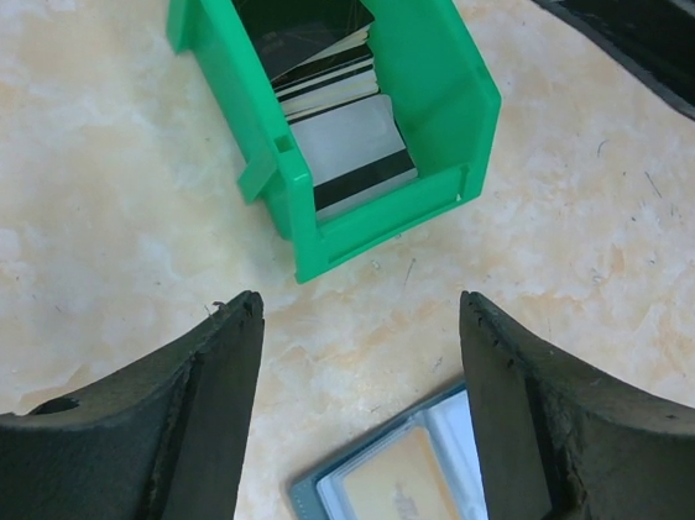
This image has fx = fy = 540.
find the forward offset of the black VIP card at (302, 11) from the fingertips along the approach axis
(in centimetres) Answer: 19.5 centimetres.
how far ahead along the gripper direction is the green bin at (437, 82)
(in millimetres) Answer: 165 millimetres.
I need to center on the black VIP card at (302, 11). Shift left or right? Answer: Left.
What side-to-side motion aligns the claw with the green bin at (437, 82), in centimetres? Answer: 4.1 centimetres right.
